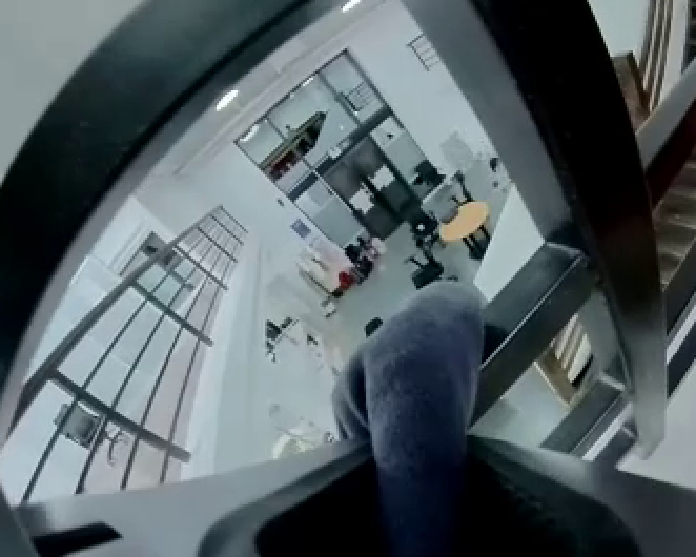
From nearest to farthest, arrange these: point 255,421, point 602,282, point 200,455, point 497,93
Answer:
point 497,93
point 602,282
point 200,455
point 255,421

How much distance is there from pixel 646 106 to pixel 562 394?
305.7 cm

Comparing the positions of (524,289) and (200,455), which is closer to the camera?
(524,289)

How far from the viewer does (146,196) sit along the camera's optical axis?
475.9cm

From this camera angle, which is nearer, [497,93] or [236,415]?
[497,93]

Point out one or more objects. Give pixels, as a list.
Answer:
- dark blue cloth [413, 398]

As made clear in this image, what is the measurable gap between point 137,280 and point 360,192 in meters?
6.703

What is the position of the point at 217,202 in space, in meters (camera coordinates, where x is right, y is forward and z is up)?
(-3.199, 7.653, 1.815)

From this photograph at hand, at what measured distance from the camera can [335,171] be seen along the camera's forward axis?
833.4 cm

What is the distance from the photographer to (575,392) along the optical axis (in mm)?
2725

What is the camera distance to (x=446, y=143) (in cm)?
818.1

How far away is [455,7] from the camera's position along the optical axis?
100 millimetres

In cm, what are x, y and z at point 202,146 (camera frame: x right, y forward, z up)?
(-341.9, 701.5, 300.6)

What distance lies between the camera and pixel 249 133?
768.1 centimetres

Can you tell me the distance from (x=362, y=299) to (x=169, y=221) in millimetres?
4570

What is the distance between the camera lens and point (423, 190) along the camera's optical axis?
8.808 m

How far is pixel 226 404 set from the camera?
200.6 cm

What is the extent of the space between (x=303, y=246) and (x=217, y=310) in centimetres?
484.8
